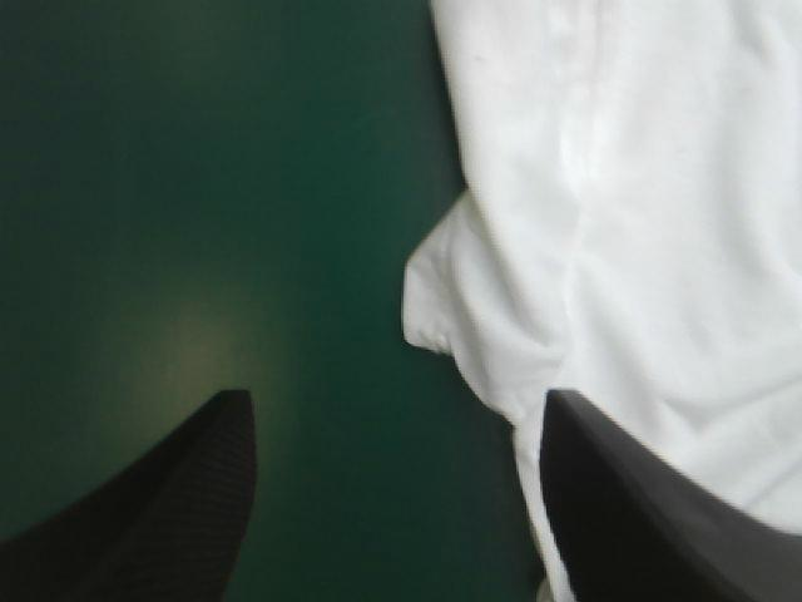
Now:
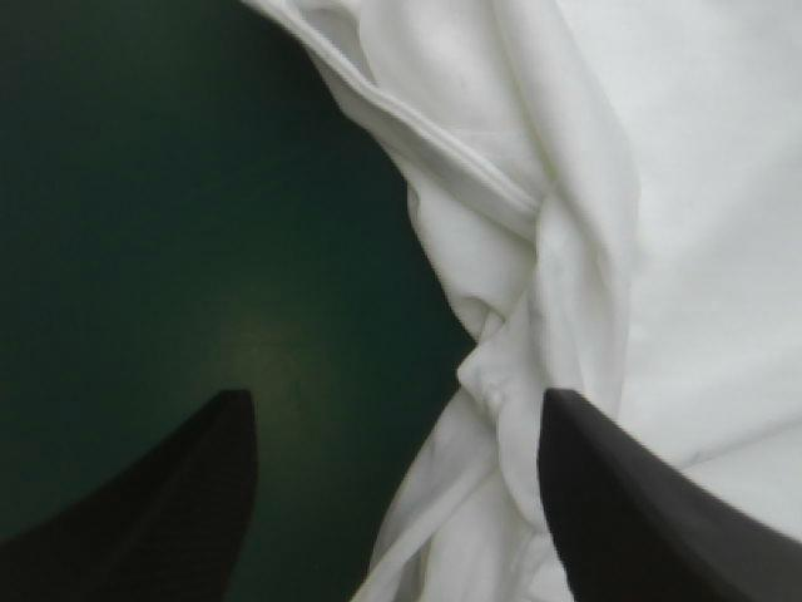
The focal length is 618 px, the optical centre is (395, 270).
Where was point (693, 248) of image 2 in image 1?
out of view
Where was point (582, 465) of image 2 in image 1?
on the gripper
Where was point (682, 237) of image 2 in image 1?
out of view
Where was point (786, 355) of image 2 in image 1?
out of view
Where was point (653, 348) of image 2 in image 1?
out of view
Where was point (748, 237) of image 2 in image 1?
out of view
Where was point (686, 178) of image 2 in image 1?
out of view
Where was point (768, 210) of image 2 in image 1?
out of view
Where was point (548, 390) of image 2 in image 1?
on the gripper
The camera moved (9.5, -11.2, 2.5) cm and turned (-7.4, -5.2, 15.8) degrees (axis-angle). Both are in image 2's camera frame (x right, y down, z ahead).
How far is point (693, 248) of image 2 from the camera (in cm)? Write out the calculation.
In image 1: out of view, so can't triangulate
Depth ≈ 19.4 cm
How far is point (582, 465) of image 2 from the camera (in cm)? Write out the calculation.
In image 1: it moves with the camera, so can't triangulate
Depth ≈ 9.6 cm
